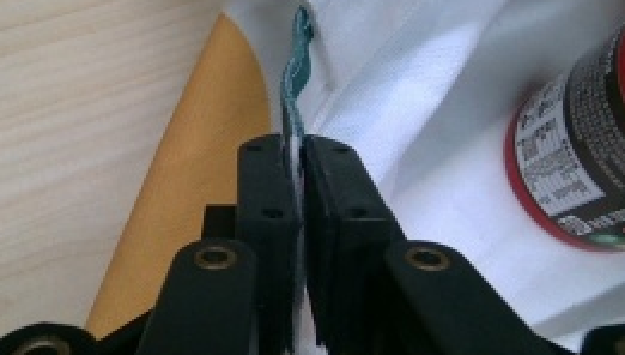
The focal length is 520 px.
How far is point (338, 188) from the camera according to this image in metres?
0.09

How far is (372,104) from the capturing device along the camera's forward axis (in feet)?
0.45

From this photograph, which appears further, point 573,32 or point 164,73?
point 573,32

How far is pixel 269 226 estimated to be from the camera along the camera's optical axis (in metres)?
0.08

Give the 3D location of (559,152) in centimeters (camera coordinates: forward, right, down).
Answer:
(16.6, 7.4, -0.8)

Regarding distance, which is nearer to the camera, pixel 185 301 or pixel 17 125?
pixel 185 301

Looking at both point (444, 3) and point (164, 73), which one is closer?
point (444, 3)

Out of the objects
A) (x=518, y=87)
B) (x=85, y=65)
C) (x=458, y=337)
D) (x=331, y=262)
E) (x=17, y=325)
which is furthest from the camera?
(x=518, y=87)

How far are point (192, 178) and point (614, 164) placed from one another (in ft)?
0.38

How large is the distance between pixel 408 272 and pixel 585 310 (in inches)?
5.38

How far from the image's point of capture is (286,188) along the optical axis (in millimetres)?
91

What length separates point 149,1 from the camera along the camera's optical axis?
19.5 centimetres

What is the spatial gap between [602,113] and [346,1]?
3.22 inches

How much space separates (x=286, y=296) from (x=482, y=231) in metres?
0.12

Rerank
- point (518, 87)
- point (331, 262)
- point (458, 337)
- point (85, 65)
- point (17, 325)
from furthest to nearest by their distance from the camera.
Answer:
point (518, 87) > point (85, 65) > point (17, 325) > point (331, 262) > point (458, 337)

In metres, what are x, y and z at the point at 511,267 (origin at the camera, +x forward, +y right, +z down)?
(0.184, 0.067, 0.030)

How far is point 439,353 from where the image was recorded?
0.06 metres

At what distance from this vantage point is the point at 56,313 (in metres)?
0.15

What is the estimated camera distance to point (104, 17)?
0.19 metres

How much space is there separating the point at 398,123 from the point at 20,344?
0.10 m

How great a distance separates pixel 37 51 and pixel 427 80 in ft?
0.45

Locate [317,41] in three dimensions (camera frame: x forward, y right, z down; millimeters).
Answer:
(115, 1, -30)

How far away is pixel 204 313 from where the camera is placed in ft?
0.21
